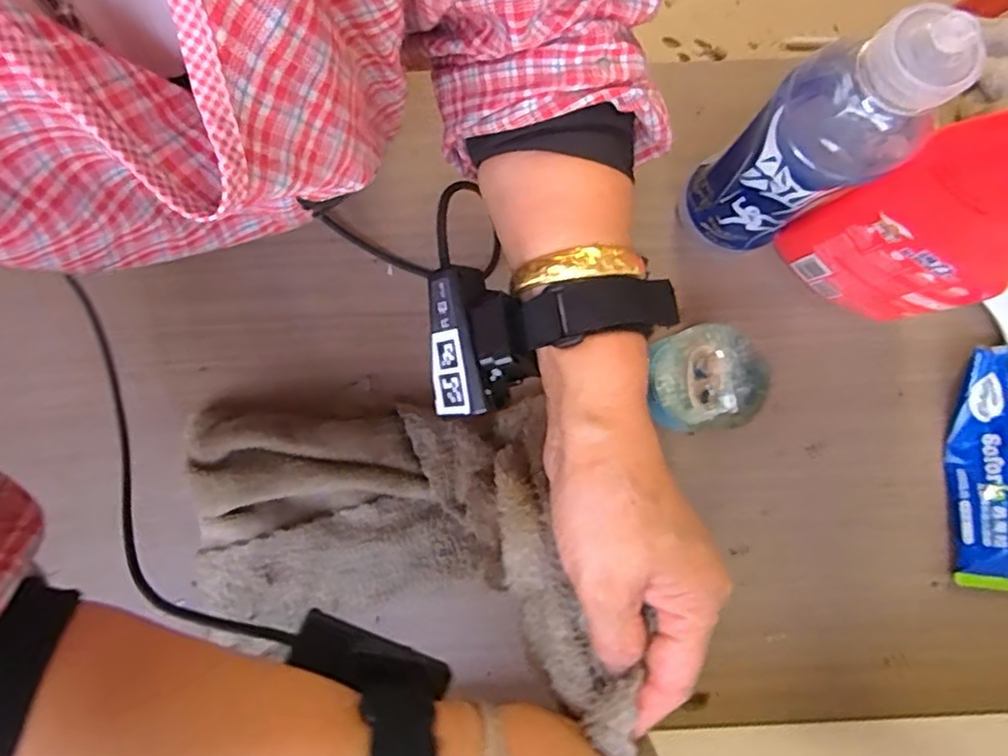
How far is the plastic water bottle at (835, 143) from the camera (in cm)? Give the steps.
Opposite edges: (688, 220), (980, 26)
True size: about 19.1 cm
Apparent size = sqrt((980 - 688)^2 + (220 - 26)^2) = 351 px
Focal length: about 670 px
Distance from the camera = focal length * true size / apparent size = 670 * 19.1 / 351 = 36.5 cm
